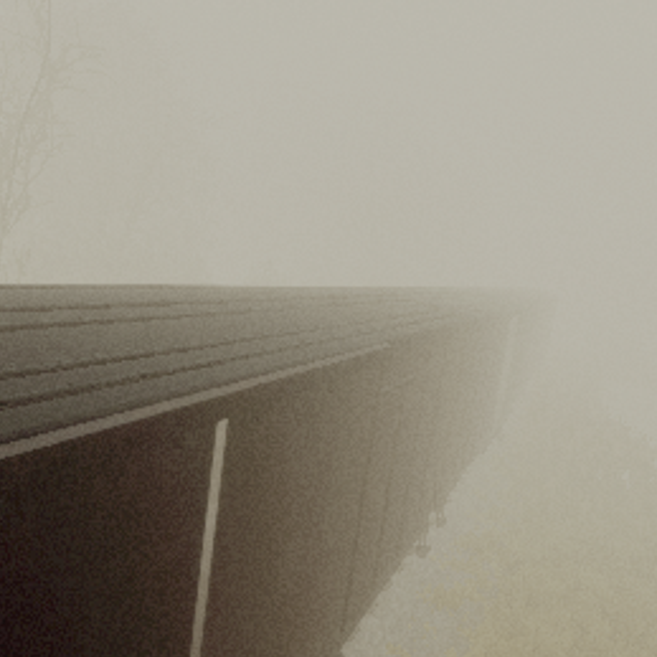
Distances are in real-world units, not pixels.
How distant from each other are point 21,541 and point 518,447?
25770mm

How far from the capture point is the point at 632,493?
2352 cm

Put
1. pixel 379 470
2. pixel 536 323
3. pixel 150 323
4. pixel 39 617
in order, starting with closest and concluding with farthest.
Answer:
pixel 39 617
pixel 150 323
pixel 379 470
pixel 536 323

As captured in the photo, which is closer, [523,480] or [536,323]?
[523,480]

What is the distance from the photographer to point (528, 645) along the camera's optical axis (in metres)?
12.5

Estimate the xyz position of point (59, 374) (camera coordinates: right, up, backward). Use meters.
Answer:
(-1.30, -0.24, -4.00)

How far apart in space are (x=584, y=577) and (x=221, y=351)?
13.1 metres

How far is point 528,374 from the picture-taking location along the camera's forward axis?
114 ft

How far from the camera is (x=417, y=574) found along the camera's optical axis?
14746 mm

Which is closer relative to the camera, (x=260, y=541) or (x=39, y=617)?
(x=39, y=617)

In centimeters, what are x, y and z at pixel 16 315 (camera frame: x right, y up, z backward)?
(-182, 5, -487)

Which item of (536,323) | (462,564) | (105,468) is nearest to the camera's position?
(105,468)

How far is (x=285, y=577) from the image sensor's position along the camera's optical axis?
6.62 meters

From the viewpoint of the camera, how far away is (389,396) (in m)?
9.37

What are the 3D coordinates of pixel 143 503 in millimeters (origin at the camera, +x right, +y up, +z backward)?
(-946, -915, -4152)

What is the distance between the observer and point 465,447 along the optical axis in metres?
17.3

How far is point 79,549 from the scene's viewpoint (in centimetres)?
366

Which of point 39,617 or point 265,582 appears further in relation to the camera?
point 265,582

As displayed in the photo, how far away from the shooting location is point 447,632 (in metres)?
12.8
